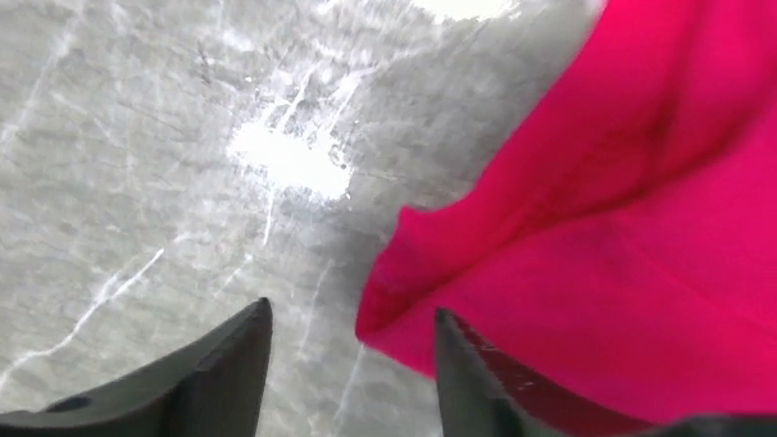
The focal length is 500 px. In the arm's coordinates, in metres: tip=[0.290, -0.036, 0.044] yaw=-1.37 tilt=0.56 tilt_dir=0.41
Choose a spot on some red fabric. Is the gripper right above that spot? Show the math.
Red fabric: at (610, 253)
Going straight down, the gripper lands at: (367, 277)
Gap right in the picture ≈ 0.076 m
Gap up in the picture ≈ 0.018 m
Picture right, in the arm's axes = (cos(yaw), sin(yaw)) = (cos(-1.37), sin(-1.37)) = (0.199, -0.980)
Picture up, in the arm's axes = (-sin(yaw), cos(yaw)) = (0.980, 0.199)
Move = gap right * picture right + gap up * picture up = 0.076 * (0.199, -0.980) + 0.018 * (0.980, 0.199) = (0.033, -0.071) m
Goal = tip + move = (0.290, -0.036) + (0.033, -0.071) = (0.323, -0.107) m
Distance to move = sqrt(0.033^2 + (-0.071)^2) = 0.078 m
Lined up (within 0.02 m)? 0.078 >= 0.02, so no
